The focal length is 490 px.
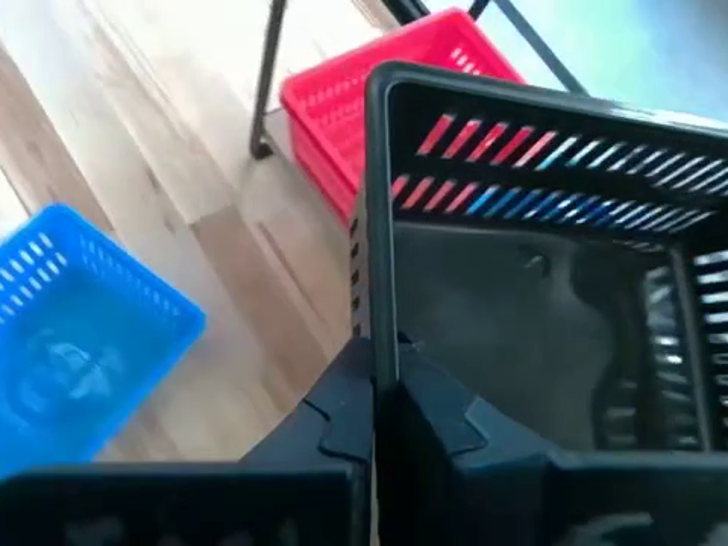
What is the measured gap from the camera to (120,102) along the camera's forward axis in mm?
363

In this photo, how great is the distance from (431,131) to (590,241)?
101 mm

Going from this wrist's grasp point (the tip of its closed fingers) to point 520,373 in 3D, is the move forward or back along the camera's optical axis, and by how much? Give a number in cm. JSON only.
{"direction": "forward", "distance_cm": 6.8}

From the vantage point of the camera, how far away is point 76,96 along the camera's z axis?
35.4 centimetres

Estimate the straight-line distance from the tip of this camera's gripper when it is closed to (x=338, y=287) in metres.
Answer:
0.261

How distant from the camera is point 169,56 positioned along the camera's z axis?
0.389 meters

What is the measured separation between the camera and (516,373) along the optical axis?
17.7 centimetres

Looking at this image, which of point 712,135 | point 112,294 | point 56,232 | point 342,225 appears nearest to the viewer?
point 712,135

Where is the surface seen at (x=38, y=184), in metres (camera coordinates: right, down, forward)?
(-0.226, -0.062, 0.324)

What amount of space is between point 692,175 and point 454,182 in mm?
80

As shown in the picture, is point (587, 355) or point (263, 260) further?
point (263, 260)

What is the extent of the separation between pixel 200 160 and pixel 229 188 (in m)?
0.032

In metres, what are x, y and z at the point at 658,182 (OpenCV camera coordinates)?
(0.100, -0.031, 0.173)

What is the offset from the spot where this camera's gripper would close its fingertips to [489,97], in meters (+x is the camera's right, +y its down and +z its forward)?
(0.029, -0.064, 0.018)

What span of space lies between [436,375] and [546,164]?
10.0cm

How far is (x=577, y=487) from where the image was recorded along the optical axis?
0.123 feet

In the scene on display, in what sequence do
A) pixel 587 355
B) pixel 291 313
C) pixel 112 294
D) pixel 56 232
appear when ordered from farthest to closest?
pixel 291 313
pixel 112 294
pixel 56 232
pixel 587 355

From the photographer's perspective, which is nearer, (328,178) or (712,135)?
(712,135)

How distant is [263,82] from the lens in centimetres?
30.2

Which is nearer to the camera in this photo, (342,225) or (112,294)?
(112,294)

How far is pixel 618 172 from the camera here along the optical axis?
0.544 feet

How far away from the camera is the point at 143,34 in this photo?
0.389 m

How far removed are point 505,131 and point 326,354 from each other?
24.0cm

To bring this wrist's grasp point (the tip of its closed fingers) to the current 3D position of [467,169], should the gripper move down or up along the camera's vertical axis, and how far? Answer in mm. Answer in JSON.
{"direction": "up", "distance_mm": 51}

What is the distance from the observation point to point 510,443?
6.4 cm

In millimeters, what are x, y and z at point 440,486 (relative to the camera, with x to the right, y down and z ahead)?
(10, 28, 66)

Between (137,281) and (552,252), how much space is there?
223mm
